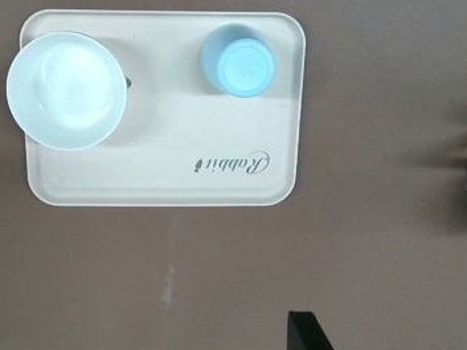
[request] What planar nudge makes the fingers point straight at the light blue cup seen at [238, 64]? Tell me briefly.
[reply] 2.8 inches right and 3.7 inches up.
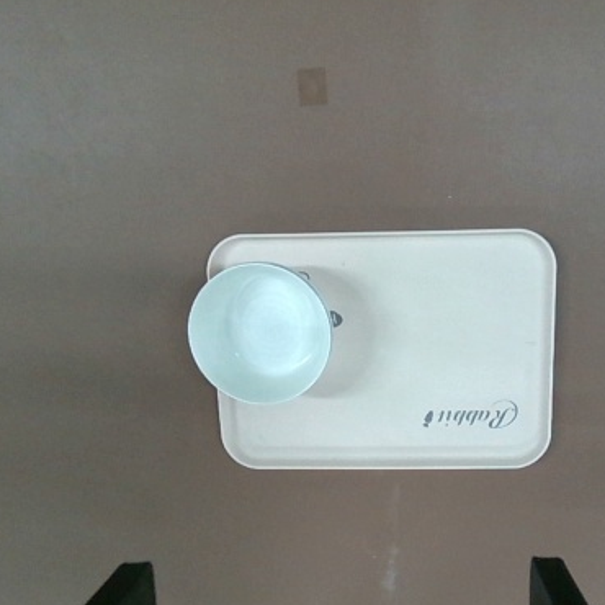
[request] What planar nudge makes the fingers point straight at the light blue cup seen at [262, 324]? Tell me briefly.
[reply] 3.9 inches left and 1.3 inches up.
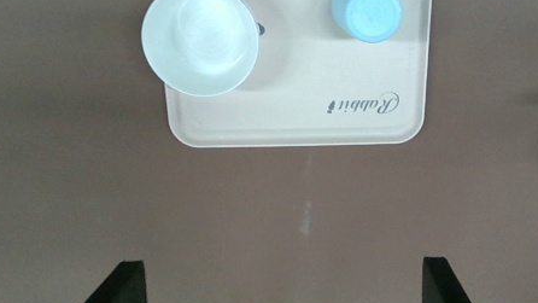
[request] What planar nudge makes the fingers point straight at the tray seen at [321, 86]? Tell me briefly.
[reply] 0.6 inches right and 1.3 inches up.
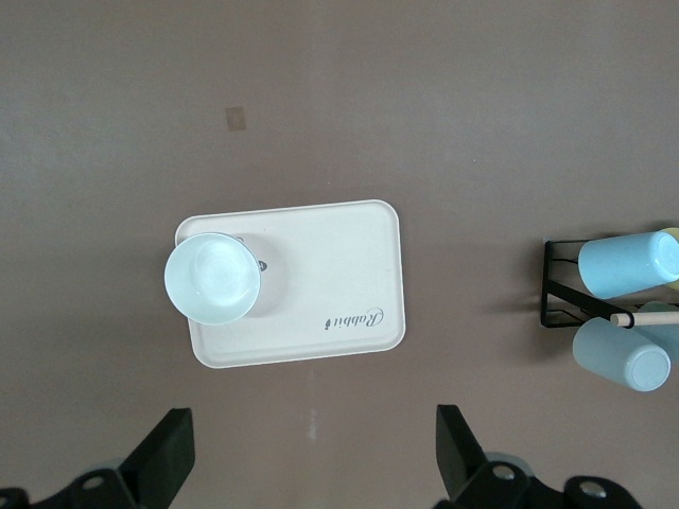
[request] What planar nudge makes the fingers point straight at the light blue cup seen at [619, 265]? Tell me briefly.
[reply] 12.8 inches right and 1.1 inches up.
